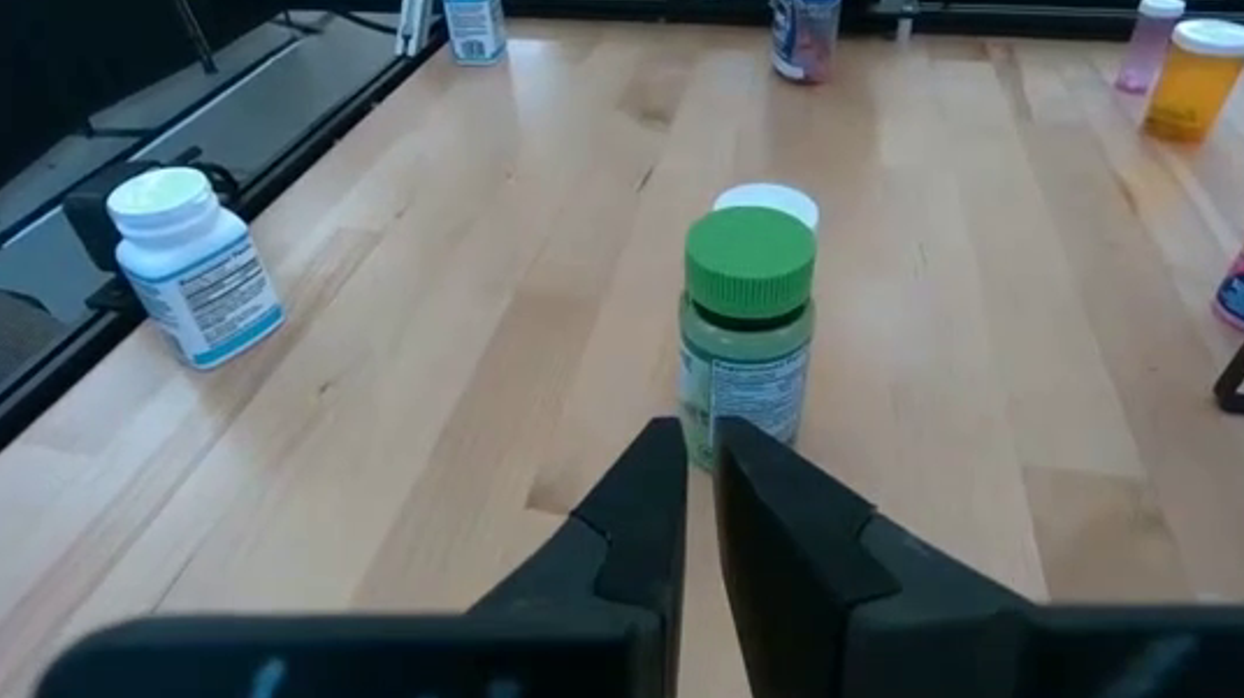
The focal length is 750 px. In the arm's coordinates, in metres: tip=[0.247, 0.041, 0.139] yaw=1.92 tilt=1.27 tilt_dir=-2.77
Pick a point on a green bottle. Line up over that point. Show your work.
Green bottle: at (748, 339)
Spot straight below the gripper: below the image
Offset right in the image ≈ 0.022 m
Offset up in the image ≈ 0.118 m
Image right, in the arm's axes = (cos(yaw), sin(yaw)) = (cos(1.92), sin(1.92)) = (-0.342, 0.940)
Image up, in the arm's axes = (-sin(yaw), cos(yaw)) = (-0.940, -0.342)
Move = offset right × image right + offset up × image up = 0.022 × (-0.342, 0.940) + 0.118 × (-0.940, -0.342) = (-0.118, -0.020) m
New position = tip + move = (0.247, 0.041) + (-0.118, -0.020) = (0.129, 0.021) m
Distance to move = √((-0.118)² + (-0.020)²) = 0.120 m
Lined up to begin with (within 0.02 m)? 0.120 ≥ 0.02, so no
